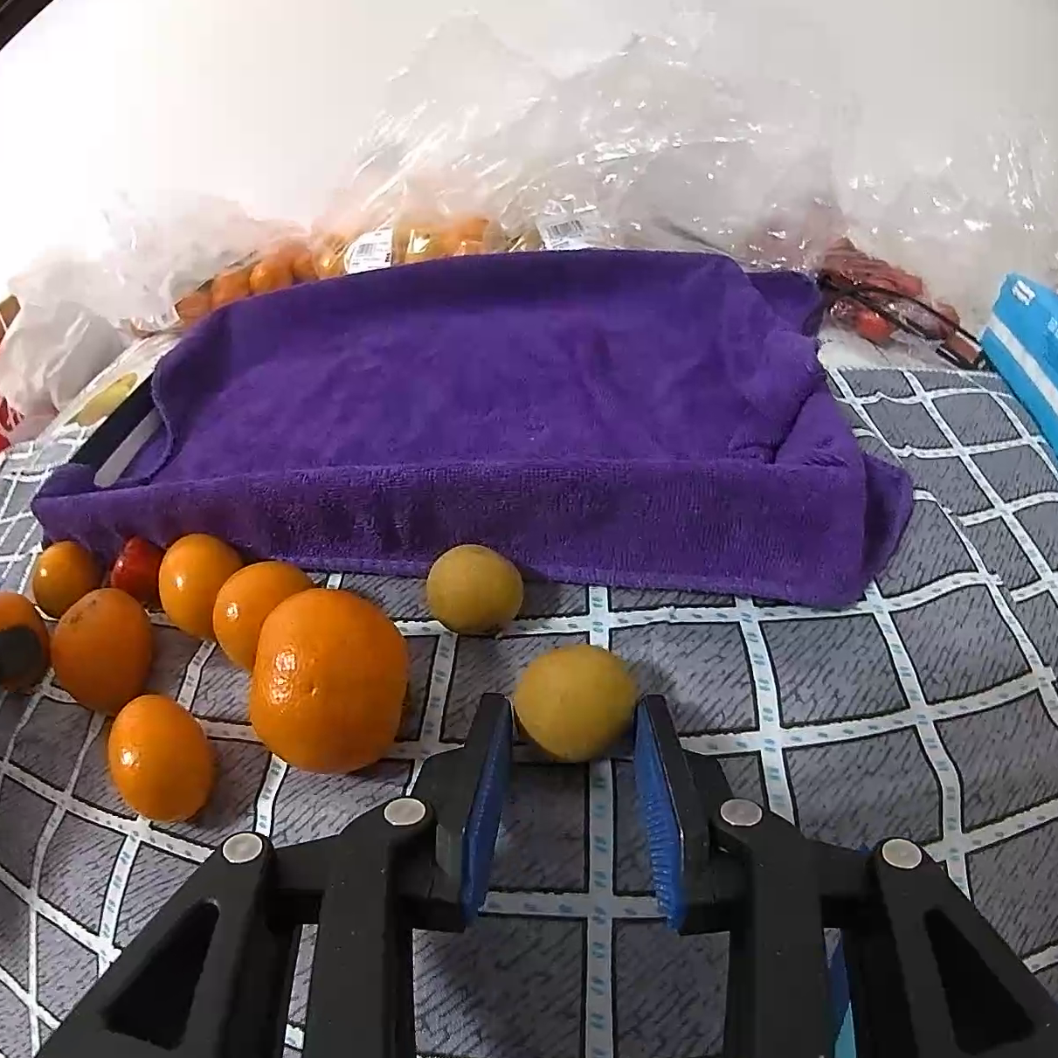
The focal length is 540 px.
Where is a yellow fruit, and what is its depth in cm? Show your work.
Position in the image: (575, 699)
Edge pixels: (535, 743), (617, 656)
Span in the image = √((617 − 535)² + (743 − 656)²) = 120 px
Actual span ≈ 2.6 cm
Depth = focal length × actual span / span in the image = 540 × 2.6 / 120 = 11.7 cm
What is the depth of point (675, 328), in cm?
25.0
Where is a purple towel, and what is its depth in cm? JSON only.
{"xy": [493, 417], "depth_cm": 20.7}
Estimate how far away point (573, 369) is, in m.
0.229
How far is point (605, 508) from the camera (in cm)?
13.7
